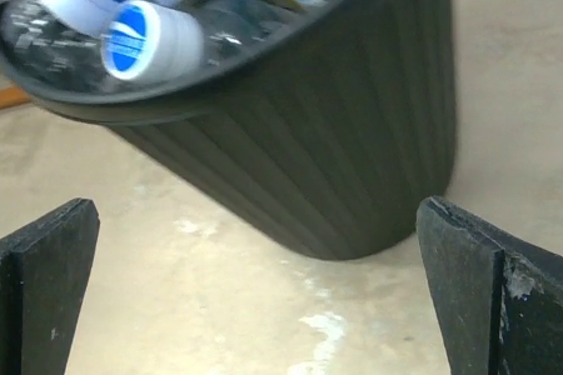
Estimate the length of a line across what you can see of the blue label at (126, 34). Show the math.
True span ~ 2.3 cm
Edges: (116, 67), (136, 7)
Span in the image = sqrt((136 - 116)**2 + (67 - 7)**2) = 63 px
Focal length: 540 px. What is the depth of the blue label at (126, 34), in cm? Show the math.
Depth = focal length * true span / span in the image = 540 * 2.3 / 63 = 19.7 cm
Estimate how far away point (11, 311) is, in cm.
9.9
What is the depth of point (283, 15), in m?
0.221
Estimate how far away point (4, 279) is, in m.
0.097
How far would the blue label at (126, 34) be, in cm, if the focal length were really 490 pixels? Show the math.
Depth = focal length * true span / span in the image = 490 * 2.3 / 63 = 17.9 cm
